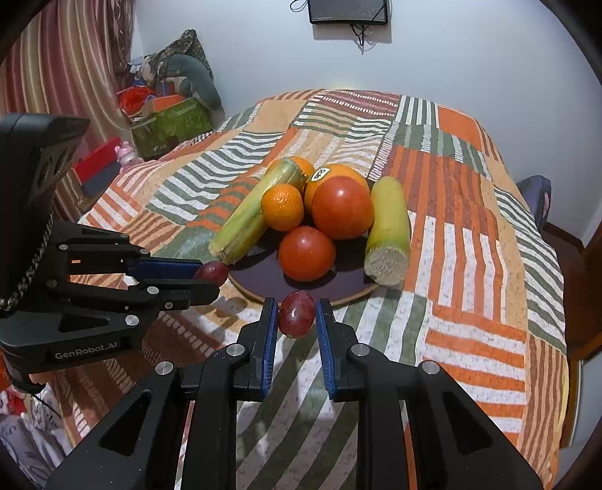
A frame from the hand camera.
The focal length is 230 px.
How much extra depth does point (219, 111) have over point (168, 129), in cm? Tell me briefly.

It's 23.6 cm deeper.

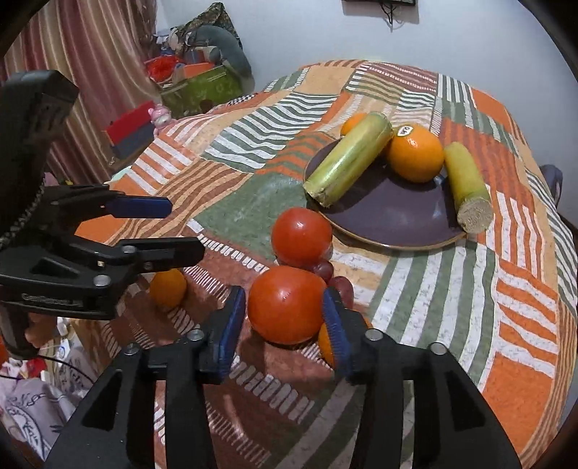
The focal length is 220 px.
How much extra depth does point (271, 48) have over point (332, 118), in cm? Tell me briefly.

It's 71.4 cm deeper.

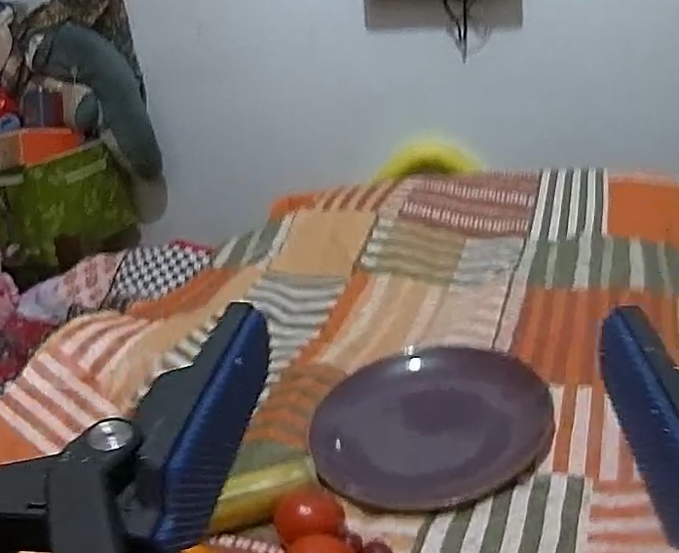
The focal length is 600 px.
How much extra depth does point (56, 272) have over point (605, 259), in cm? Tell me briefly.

It's 90.3 cm deeper.

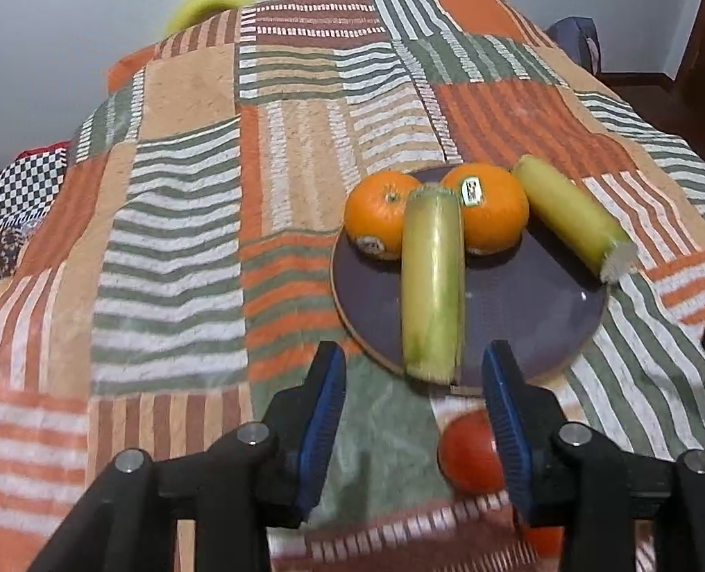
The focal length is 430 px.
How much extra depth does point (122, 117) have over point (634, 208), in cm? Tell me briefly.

It's 11.7 cm deeper.

